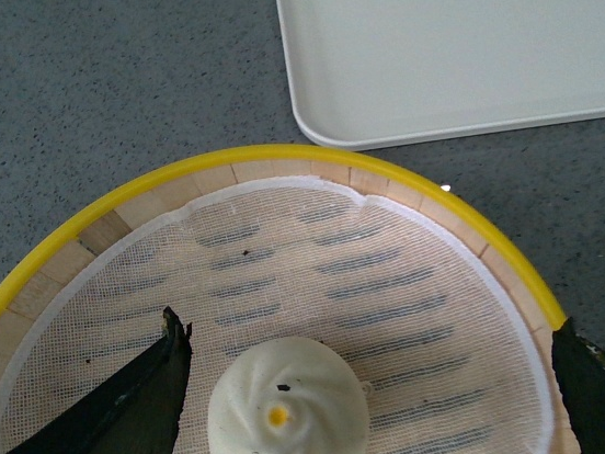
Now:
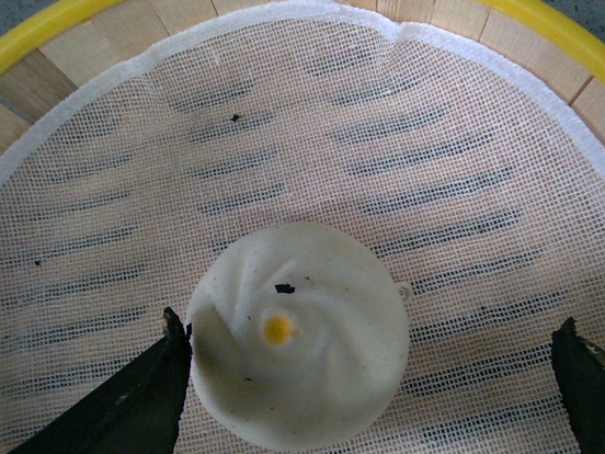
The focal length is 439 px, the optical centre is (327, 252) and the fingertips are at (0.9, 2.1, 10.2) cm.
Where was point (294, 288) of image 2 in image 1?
[289, 387]
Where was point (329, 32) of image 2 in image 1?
[316, 195]
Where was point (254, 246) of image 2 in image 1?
[261, 355]
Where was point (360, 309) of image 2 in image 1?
[334, 402]
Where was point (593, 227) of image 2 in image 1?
[501, 342]
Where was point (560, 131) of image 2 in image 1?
[475, 273]
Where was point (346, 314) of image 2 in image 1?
[325, 406]
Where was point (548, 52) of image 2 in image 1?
[462, 224]
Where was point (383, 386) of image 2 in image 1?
out of view
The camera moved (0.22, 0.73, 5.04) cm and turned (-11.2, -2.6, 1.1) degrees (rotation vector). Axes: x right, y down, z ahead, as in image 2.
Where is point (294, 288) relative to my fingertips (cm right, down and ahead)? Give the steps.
Match in image 1: (289, 387)
Lens distortion: small
Corrected for the turn = (289, 387) rotated by (11.2, 2.6, -1.1) degrees = (312, 298)
Shift in x = 312 - 294 = 18 px
Pixels from centre = 312 - 327 = -15 px
Depth = (focal length * move right - pixels from centre * move ahead) / shift = (439 * 0.22 - (-15) * 5.04) / 18 = (96.58 - (-75.6)) / 18 = 172.18 / 18 = 9.6 cm
Right of the camera = (x - centre x) * depth / focal length = (294 - 327) * 9.6 / 439 = -0.7 cm
Down from the camera = (y - centre y) * depth / focal length = (288 - 252) * 9.6 / 439 = 0.8 cm
From the fingertips = (right, down, depth) - fingertips = (-0.7, 0.8, 9.6) - (0.9, 2.1, 10.2) = (-1.6, -1.3, -0.6) cm
Is that point where the fingertips would close? maybe
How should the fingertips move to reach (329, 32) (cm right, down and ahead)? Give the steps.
Match in image 1: (316, 195)
Lens distortion: small
Corrected for the turn = (316, 195) rotated by (11.2, 2.6, -1.1) degrees = (334, 104)
Shift in y = 104 - 32 = 72 px
Pixels from centre = 104 - 252 = -148 px
Depth = (focal length * move down - pixels from centre * move ahead) / shift = (439 * 0.73 - (-148) * 5.04) / 72 = (320.47 - (-745.92)) / 72 = 1066.39 / 72 = 14.8 cm
Right of the camera = (x - centre x) * depth / focal length = (329 - 327) * 14.8 / 439 = 0.1 cm
Down from the camera = (y - centre y) * depth / focal length = (32 - 252) * 14.8 / 439 = -7.4 cm
From the fingertips = (right, down, depth) - fingertips = (0.1, -7.4, 14.8) - (0.9, 2.1, 10.2) = (-0.8, -9.5, 4.6) cm
Is that point where the fingertips would close? no
